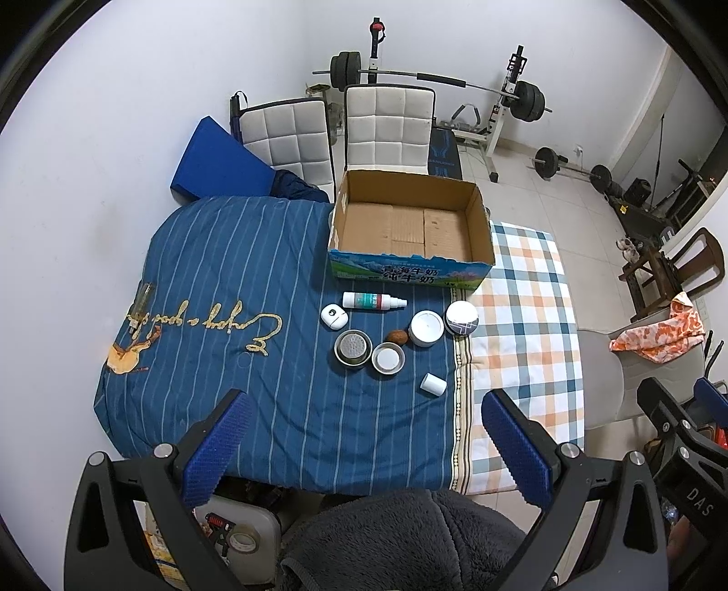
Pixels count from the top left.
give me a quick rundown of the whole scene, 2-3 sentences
An open cardboard box stands on a cloth-covered surface, with several small containers, a tube-like bottle and a round brown item in front of it. Two dark gripper fingers with blue pads reach in from the bottom. Behind are two white padded chair backs, and barbells with weights are further back in the room.
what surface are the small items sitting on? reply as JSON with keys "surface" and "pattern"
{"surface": "cloth-covered table", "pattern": "blue with thin pale stripes"}
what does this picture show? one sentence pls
A gripper's view of a cloth-covered table with an open cardboard box and a handful of small containers, in a room with weightlifting gear at the back.
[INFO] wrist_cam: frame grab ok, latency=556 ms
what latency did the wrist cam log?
The wrist cam logged a latency of 556 ms.
Camera-to-small white cylinder located at (433, 384) range, in mm?
Approximately 502 mm.
